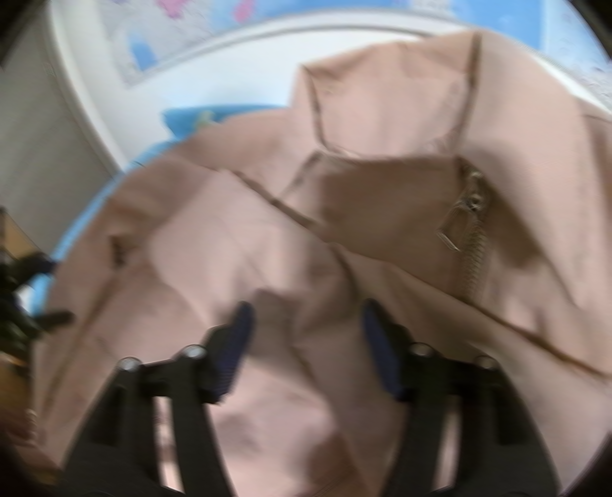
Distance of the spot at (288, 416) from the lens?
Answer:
0.088 m.
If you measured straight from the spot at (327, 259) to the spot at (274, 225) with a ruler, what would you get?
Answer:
My estimate is 0.038 m.
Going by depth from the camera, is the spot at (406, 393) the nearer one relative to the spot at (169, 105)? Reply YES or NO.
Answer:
YES
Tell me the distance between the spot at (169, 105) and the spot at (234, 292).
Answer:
0.469 m or so.
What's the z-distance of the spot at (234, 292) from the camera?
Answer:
Its depth is about 0.123 m.
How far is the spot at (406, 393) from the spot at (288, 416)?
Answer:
About 0.059 m.
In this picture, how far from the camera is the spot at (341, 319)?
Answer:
0.112 m, roughly.
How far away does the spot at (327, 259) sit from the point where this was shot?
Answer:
0.123 m, roughly.
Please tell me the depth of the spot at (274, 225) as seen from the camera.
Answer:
It's roughly 0.136 m from the lens.
